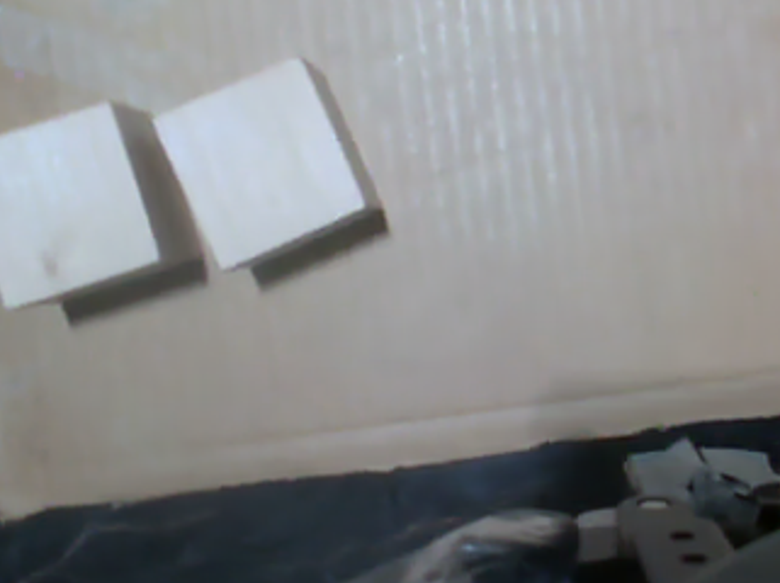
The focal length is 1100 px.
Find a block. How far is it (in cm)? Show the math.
Location: (83, 219)
Endpoints: (51, 119), (102, 284)
Apparent size = sqrt((102 - 51)^2 + (284 - 119)^2) = 173 px
Physical size ≈ 5.2 cm
Depth = focal length * physical size / apparent size = 1100 * 5.2 / 173 = 33.1 cm
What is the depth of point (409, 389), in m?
0.381
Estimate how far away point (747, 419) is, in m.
0.382
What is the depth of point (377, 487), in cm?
38.1
